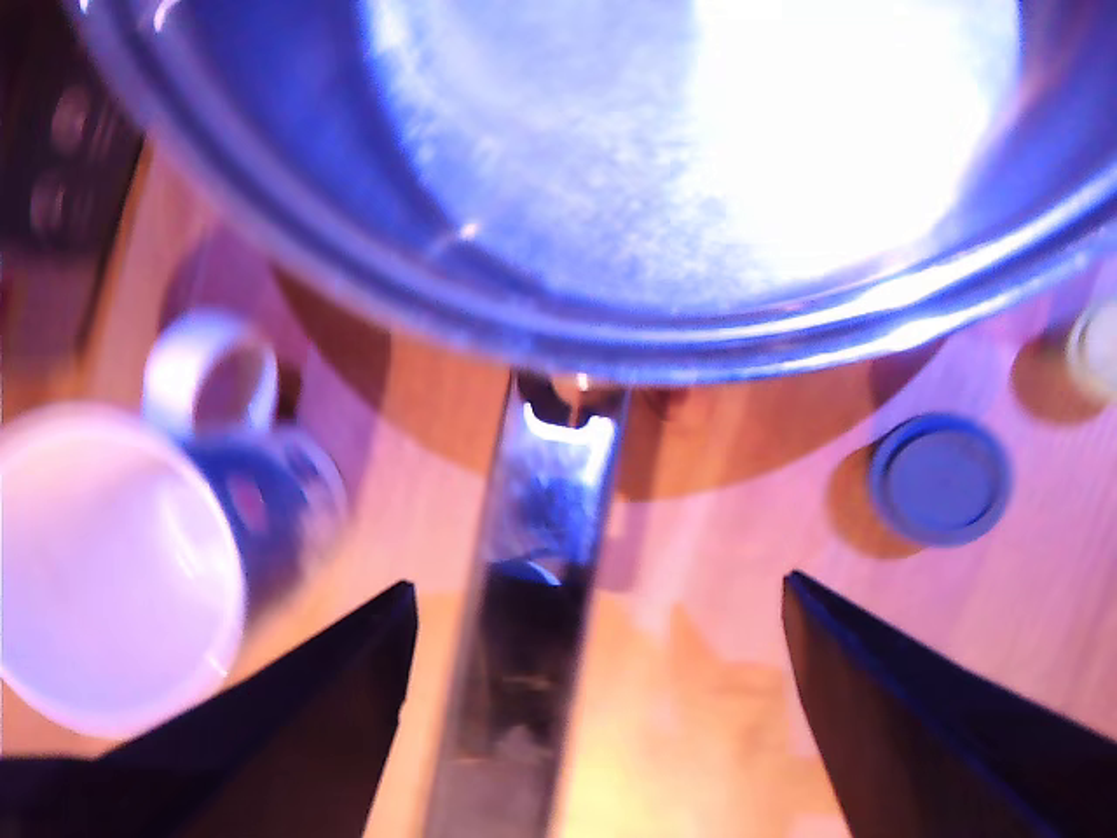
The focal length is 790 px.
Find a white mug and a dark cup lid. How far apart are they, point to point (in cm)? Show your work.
White mug: pixel (138, 543), depth ≈ 23.8 cm
Dark cup lid: pixel (941, 475), depth ≈ 22.1 cm
Offset across the image ≈ 23.4 cm
Depth offset = 23.8 - 22.1 = 1.7 cm
Straight-line distance = √(offset across the image² + depth offset²) = √(23.4² + 1.7²) = 23.5 cm
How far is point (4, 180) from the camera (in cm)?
24.3
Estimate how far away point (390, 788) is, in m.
0.29
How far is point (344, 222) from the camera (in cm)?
15.5
